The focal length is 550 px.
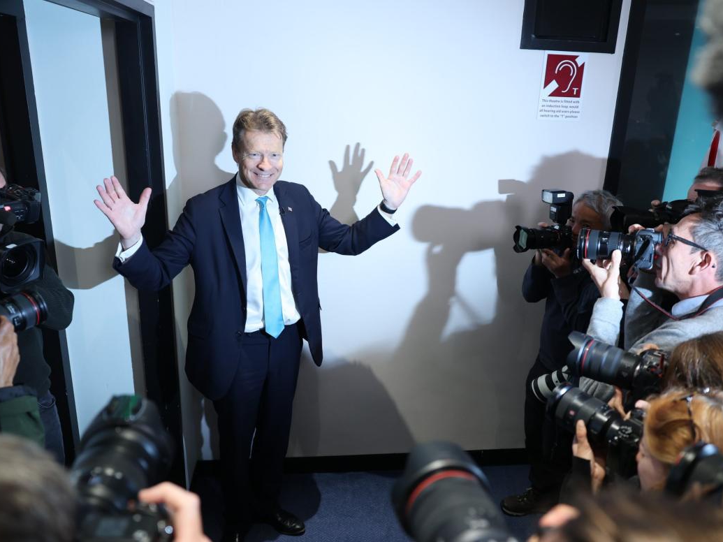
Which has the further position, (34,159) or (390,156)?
(390,156)

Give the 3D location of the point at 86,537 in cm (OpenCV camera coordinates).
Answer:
(-29, 29, 60)

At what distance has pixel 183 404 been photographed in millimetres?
2368

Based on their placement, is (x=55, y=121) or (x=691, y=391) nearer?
(x=691, y=391)

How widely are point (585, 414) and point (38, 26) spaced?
6.21 feet

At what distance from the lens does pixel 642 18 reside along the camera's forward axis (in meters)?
2.21

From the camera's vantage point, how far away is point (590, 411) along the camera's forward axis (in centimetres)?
118

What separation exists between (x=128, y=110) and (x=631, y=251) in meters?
1.71

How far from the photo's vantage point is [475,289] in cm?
251

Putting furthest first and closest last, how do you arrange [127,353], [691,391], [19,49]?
[127,353]
[19,49]
[691,391]

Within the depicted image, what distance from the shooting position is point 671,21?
7.44 feet

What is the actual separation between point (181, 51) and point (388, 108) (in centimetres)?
81

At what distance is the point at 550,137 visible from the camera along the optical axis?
231cm

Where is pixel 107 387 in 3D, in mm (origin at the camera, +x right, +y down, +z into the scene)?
(-956, 441, 2109)

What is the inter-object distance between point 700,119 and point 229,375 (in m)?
2.27

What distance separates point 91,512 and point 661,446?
92cm

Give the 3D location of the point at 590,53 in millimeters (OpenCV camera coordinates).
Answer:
(945, -896, 2236)

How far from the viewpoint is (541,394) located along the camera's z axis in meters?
1.82

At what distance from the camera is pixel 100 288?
2024 mm

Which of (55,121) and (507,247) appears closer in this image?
(55,121)

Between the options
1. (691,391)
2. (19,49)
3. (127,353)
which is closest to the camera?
(691,391)

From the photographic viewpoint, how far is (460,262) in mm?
2461

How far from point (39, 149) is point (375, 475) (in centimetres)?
198
